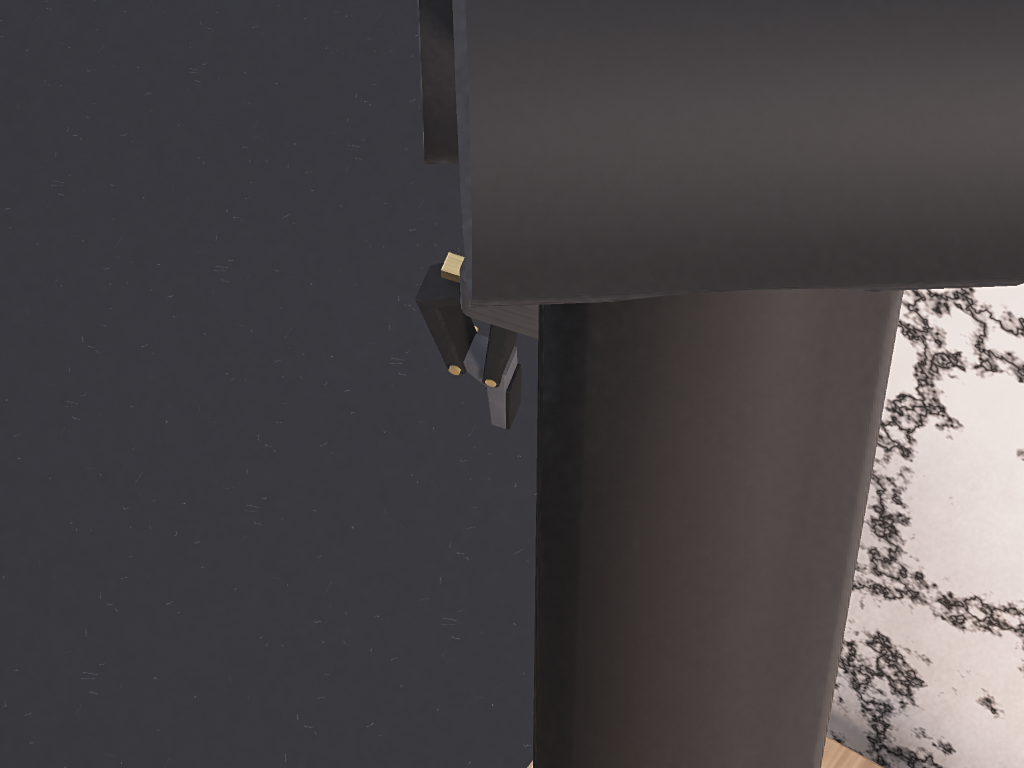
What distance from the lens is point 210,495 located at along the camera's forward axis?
2106 mm

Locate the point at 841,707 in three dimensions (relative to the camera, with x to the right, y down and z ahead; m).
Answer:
(0.155, 0.152, 0.986)

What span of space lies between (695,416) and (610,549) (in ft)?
0.140

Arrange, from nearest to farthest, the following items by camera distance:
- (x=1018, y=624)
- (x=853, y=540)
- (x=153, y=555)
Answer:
(x=853, y=540), (x=1018, y=624), (x=153, y=555)

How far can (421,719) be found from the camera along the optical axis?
193.3 cm

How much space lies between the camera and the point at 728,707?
0.412 m

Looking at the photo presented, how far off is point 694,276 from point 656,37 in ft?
0.141

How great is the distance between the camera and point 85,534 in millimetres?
2073

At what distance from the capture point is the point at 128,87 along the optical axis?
2.519 meters

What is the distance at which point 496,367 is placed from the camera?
79.4cm

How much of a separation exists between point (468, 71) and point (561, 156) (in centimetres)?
1.8

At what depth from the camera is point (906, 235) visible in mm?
318

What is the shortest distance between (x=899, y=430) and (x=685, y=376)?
0.503m

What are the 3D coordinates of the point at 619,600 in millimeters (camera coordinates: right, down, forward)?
(20, 41, 397)

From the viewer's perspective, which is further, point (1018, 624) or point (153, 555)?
point (153, 555)

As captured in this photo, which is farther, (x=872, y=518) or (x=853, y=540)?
(x=872, y=518)

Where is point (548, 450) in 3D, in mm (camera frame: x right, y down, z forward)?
(7, 12, 391)

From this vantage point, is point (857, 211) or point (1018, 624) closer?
point (857, 211)

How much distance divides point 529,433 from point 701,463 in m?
1.798

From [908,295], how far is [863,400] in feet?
1.400

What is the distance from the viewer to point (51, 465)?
6.990 feet

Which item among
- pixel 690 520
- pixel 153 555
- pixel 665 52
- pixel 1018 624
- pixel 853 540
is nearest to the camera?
pixel 665 52

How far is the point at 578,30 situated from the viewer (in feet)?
0.978
